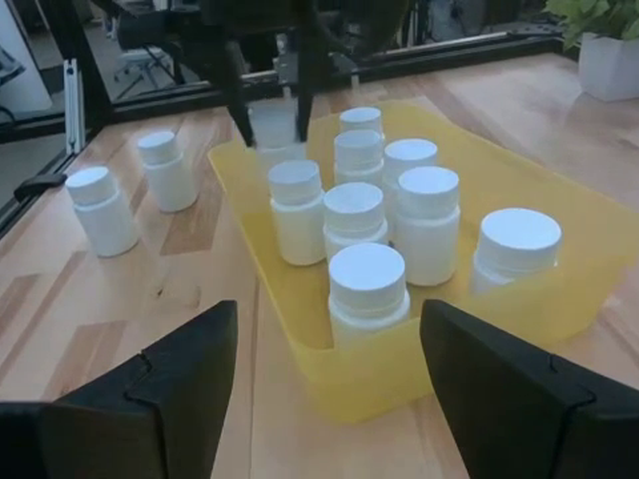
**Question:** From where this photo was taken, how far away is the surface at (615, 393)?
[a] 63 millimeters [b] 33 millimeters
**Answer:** a

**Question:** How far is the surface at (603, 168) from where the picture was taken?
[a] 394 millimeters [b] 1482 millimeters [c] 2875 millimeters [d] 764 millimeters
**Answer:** a

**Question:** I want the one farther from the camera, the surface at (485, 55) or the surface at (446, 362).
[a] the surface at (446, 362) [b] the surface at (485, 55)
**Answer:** b

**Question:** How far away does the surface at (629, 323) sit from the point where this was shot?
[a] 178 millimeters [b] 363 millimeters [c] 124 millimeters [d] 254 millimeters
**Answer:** d

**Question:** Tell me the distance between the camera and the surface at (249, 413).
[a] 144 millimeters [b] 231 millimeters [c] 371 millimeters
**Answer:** b

